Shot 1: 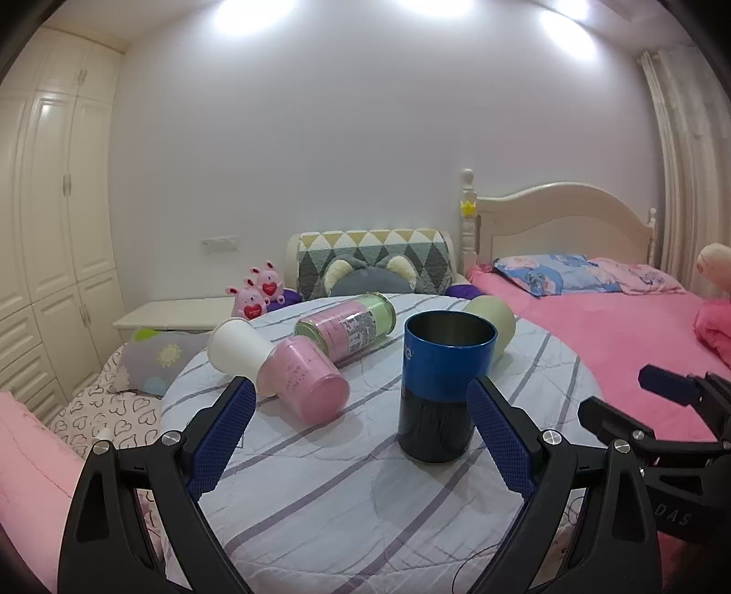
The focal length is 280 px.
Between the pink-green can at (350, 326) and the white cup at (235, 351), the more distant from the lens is the pink-green can.
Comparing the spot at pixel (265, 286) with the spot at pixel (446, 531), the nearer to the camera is the spot at pixel (446, 531).
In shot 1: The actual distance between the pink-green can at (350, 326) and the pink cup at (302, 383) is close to 12 centimeters.
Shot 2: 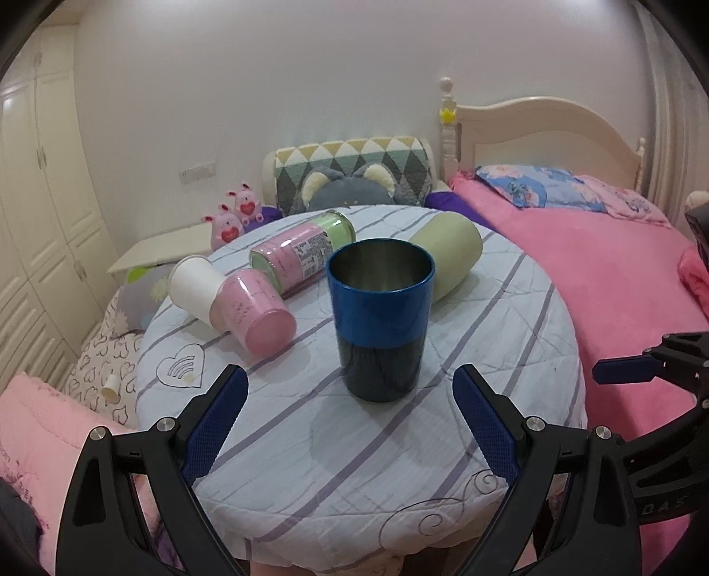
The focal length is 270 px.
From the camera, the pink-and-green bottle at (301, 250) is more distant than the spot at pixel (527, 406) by 14 centimeters.
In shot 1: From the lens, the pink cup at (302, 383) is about 23 centimeters away.
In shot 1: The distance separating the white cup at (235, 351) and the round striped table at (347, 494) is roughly 19 centimeters.
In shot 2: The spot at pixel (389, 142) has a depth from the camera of 107 centimeters.
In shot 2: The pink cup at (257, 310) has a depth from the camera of 22 centimeters.
